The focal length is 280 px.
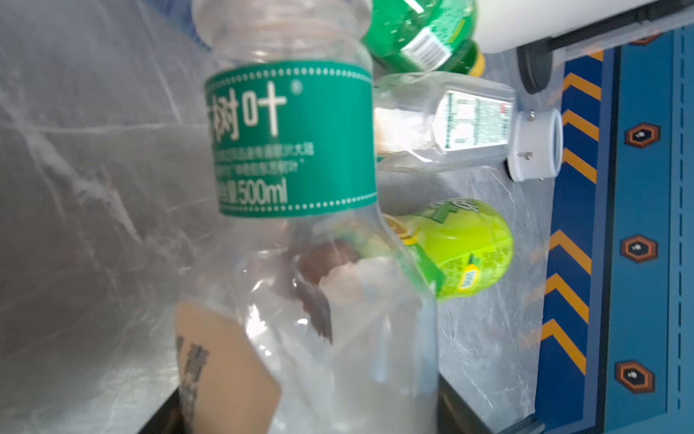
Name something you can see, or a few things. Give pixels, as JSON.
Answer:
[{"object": "green label", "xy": [289, 139]}]

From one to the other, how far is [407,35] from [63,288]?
7.92 inches

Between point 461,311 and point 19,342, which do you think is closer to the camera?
point 19,342

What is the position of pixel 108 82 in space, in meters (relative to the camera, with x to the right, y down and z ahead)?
(-0.095, -0.050, 0.102)

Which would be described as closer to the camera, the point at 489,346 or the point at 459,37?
the point at 459,37

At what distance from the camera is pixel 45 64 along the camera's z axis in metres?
0.089

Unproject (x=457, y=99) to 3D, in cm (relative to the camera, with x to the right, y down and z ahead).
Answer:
(6.4, -6.5, 17.4)

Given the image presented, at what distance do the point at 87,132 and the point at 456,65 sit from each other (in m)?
0.229

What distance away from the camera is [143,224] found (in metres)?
0.112

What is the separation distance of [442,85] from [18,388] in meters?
0.227

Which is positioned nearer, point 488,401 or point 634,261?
point 488,401

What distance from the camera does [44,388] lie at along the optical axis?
9.2 cm

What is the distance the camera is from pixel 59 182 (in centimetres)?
9.3

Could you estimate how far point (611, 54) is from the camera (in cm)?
64.0

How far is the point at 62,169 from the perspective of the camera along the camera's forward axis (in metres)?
0.093

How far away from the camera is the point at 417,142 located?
0.169 metres

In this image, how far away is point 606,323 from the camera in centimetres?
55.0

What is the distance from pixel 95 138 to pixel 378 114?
0.433 ft
